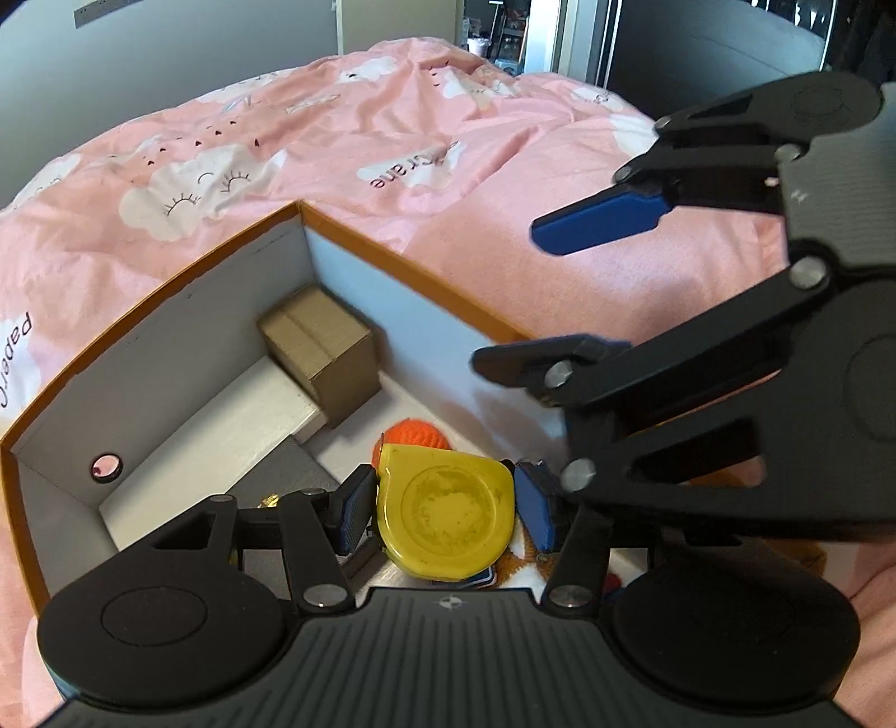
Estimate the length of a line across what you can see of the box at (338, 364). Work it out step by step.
Physical size ≈ 7.8 cm
Edge pixels: (285, 300), (367, 399)
Apparent size = √((367 - 285)² + (399 - 300)²) = 129 px
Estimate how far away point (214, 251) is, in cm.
18.2
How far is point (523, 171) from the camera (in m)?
0.258
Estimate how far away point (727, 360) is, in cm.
6.9
